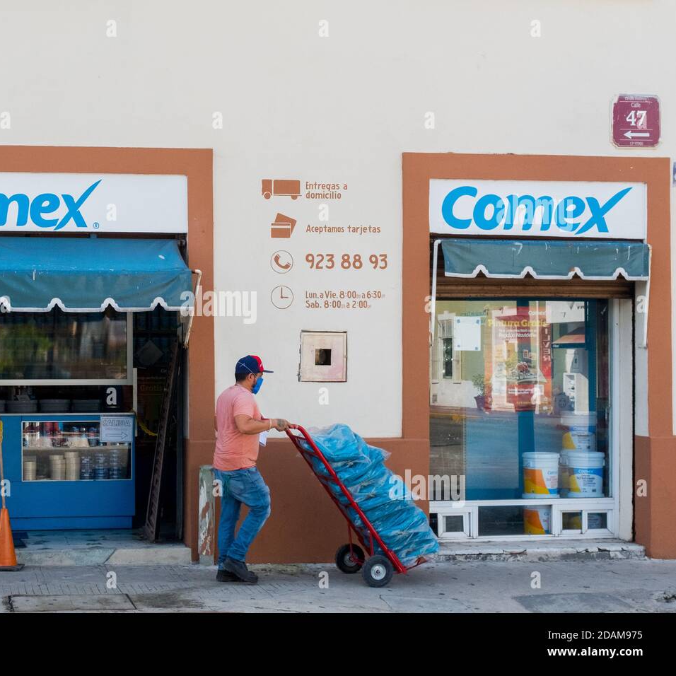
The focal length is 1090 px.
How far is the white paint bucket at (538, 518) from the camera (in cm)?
1057.8
